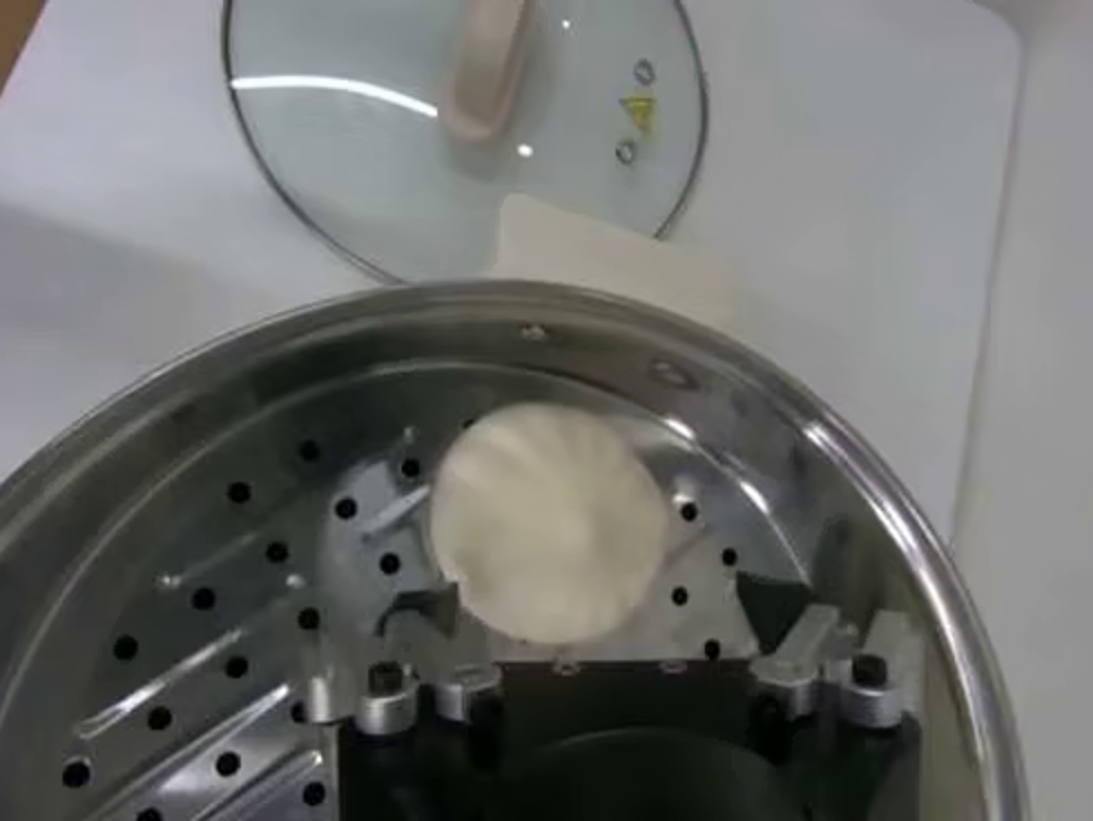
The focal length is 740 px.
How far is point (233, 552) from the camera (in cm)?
23.0
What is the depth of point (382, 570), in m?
0.242
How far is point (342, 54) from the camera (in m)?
0.419
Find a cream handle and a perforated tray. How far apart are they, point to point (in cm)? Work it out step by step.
Cream handle: at (489, 63), depth ≈ 37.9 cm
Perforated tray: at (206, 645), depth ≈ 22.4 cm
Offset across the image ≈ 26.4 cm
Depth offset = 37.9 - 22.4 = 15.5 cm
Distance = sqrt(offset across the image^2 + depth offset^2) = sqrt(26.4^2 + 15.5^2) = 30.6 cm
